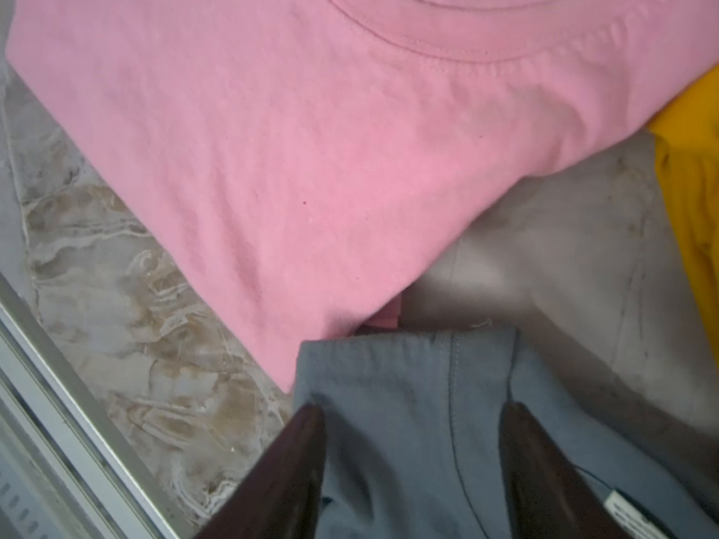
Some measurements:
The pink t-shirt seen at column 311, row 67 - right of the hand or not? No
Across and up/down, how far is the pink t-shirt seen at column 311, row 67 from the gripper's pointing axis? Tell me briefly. It's 4 cm left and 7 cm up.
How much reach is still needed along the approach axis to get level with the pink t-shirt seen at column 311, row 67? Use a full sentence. The axial distance from the jaws to the pink t-shirt seen at column 311, row 67 is 10 cm.
